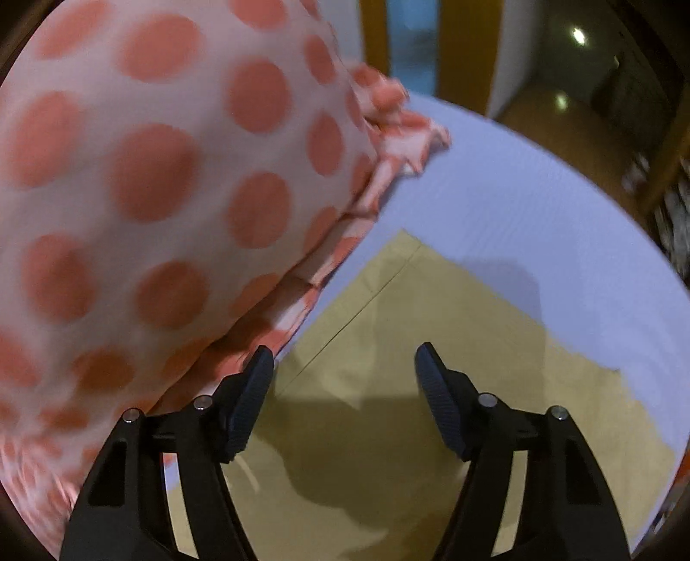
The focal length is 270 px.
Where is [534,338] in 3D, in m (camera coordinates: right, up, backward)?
(0.107, -0.033, -0.120)

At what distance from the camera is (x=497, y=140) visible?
21.0 centimetres

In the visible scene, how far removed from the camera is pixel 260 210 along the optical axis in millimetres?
107

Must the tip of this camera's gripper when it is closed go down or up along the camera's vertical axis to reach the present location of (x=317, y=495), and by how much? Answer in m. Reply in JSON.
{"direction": "down", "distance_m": 0.065}

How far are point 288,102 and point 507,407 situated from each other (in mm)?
145

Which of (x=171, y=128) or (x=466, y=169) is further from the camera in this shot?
(x=466, y=169)

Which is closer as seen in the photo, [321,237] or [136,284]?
[136,284]

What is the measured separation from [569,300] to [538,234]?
2.08 inches

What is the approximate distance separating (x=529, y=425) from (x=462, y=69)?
138.0 cm

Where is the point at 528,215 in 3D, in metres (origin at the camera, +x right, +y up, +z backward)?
(0.137, 0.049, -0.161)

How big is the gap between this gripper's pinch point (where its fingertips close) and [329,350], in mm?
10

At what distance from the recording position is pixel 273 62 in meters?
0.082

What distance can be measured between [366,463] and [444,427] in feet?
0.154

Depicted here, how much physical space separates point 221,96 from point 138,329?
0.096m

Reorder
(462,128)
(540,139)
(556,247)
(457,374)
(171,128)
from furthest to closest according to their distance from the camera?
(540,139)
(462,128)
(556,247)
(457,374)
(171,128)

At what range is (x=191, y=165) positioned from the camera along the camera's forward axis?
76 mm

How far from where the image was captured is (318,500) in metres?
0.093

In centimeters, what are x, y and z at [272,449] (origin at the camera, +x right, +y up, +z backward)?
(-3.6, -8.3, -10.9)

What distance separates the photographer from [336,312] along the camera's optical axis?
0.462 ft

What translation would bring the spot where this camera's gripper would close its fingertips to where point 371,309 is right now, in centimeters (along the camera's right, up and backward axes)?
(1.3, 2.2, -0.9)

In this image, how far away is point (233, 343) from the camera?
132mm

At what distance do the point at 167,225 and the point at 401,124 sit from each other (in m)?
0.201

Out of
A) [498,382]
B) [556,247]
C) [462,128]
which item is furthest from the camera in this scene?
[462,128]

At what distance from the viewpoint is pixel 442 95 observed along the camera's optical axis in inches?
39.96

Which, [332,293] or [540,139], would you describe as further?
[540,139]

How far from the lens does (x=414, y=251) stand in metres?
0.155

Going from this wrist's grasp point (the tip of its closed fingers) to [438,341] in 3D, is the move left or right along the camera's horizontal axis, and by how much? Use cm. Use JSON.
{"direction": "right", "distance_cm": 4.6}
